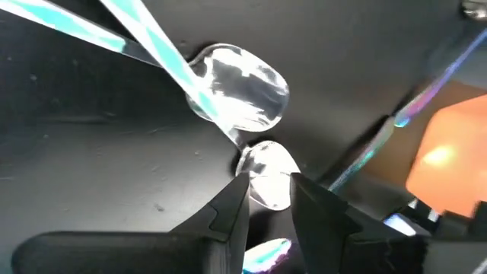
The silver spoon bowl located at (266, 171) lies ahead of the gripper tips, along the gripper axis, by 4 cm.
